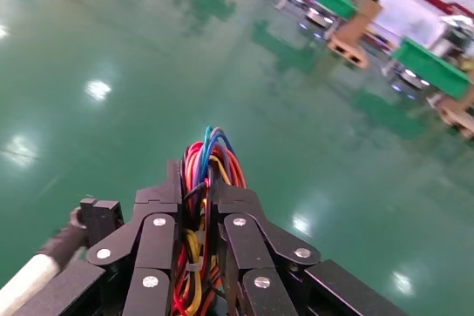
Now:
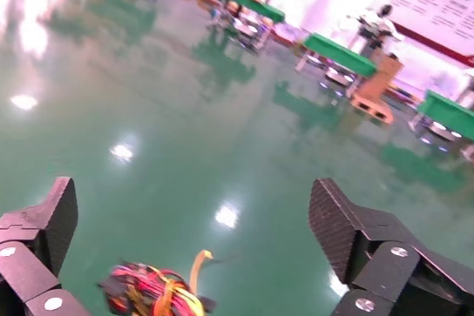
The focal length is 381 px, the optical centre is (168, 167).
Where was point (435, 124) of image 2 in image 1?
[406, 72]
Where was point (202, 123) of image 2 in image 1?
[177, 58]
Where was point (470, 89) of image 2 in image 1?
[444, 37]
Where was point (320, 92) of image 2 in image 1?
[299, 33]
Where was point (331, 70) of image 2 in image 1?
[312, 11]
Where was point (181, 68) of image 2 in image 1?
[159, 0]
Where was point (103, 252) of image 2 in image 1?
[74, 177]
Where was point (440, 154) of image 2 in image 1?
[407, 101]
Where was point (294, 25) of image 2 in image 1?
out of view
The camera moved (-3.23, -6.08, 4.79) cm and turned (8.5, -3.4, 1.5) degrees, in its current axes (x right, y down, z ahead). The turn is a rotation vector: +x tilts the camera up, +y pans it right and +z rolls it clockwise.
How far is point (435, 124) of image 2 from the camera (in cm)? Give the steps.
Same point in image 1: (406, 72)
Lens distortion: small
Corrected for the turn = (406, 72) rotated by (-8.5, 3.4, -1.5) degrees = (430, 121)
Parallax in x = 430 - 435 = -5 px, too small to triangulate
Estimated depth ≈ 551.3 cm
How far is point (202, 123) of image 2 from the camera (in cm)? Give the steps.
Same point in image 1: (177, 58)
Lens distortion: small
Corrected for the turn = (177, 58) rotated by (-8.5, 3.4, -1.5) degrees = (197, 116)
Parallax in y = 116 - 123 = -7 px, too small to triangulate
Estimated depth ≈ 297.7 cm
